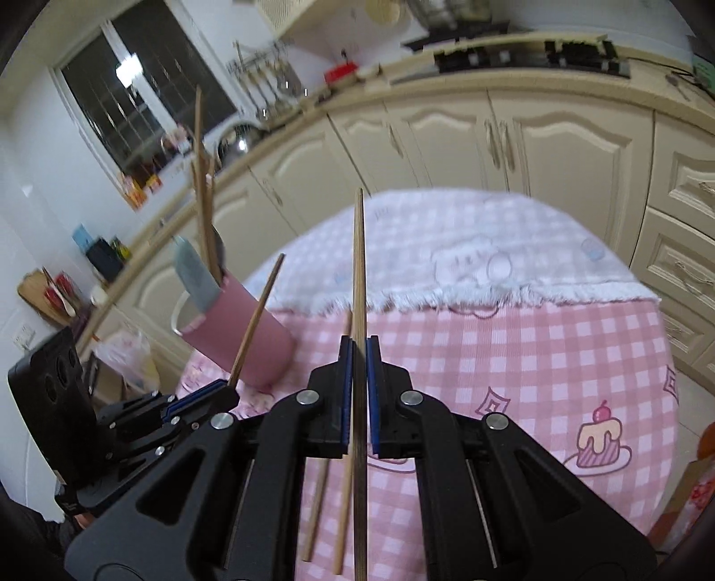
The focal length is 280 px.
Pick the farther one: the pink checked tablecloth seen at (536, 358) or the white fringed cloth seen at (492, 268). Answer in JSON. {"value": "white fringed cloth"}
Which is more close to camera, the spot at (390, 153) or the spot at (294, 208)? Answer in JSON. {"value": "spot at (390, 153)"}
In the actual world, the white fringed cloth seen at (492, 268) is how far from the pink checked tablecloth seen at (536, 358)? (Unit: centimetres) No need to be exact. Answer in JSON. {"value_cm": 10}
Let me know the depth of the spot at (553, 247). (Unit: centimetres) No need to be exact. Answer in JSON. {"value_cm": 21}
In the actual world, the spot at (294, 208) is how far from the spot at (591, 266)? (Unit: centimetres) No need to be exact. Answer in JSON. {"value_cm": 118}
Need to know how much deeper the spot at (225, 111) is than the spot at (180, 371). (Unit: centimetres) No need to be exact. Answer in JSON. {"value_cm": 23}
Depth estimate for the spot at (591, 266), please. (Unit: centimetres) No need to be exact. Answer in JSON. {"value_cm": 18}
